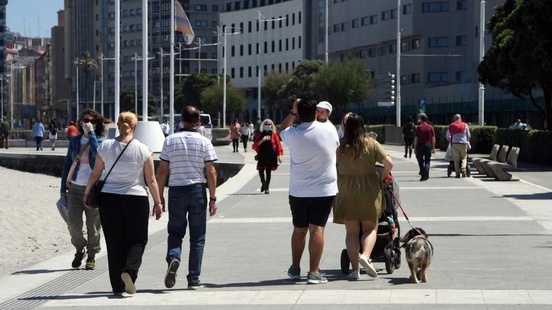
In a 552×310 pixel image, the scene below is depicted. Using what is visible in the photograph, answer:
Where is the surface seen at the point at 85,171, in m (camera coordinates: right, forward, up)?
(-1.98, 11.76, -0.18)

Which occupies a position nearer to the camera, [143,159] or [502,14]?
[143,159]

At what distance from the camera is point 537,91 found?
7506 centimetres

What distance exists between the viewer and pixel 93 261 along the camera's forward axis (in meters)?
11.8

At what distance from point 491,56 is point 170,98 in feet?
55.5

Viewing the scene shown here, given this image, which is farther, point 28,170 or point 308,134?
point 28,170

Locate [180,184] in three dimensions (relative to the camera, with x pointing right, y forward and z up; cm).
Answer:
(-84, 996, -26)

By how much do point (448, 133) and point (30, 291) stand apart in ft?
67.9

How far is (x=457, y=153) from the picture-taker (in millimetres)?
28625

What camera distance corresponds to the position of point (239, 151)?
55.8 meters

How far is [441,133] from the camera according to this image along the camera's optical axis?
55812 millimetres

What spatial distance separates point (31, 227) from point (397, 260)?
31.4 ft

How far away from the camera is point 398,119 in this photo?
75125 mm

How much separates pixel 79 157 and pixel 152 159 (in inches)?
80.8

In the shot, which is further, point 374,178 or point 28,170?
point 28,170

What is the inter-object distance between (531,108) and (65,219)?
57.3m

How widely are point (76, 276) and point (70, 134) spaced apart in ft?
136

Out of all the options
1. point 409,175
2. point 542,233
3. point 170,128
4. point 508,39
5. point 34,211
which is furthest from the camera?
point 170,128

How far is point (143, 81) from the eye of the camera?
43.3 meters

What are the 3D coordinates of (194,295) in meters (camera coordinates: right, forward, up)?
(-0.69, 9.55, -1.19)

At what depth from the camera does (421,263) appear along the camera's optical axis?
988 cm

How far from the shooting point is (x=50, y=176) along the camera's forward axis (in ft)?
148

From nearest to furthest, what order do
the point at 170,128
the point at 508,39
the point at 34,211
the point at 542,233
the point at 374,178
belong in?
the point at 374,178 < the point at 542,233 < the point at 34,211 < the point at 508,39 < the point at 170,128
